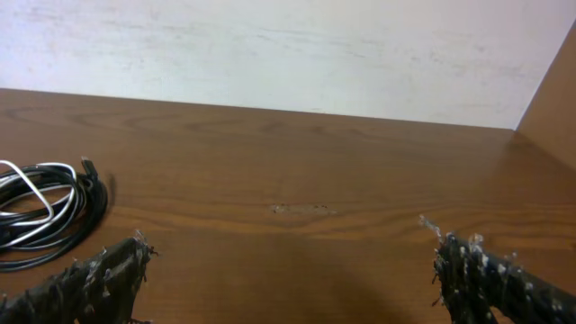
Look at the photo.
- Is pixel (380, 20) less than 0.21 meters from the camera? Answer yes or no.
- No.
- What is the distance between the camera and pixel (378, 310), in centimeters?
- 25.5 centimeters.
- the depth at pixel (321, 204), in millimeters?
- 369 millimeters.
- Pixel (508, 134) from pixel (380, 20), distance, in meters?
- 0.379 meters.
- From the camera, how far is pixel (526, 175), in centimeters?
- 47.8 centimeters.
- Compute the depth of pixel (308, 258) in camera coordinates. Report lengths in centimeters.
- 29.6 centimeters.
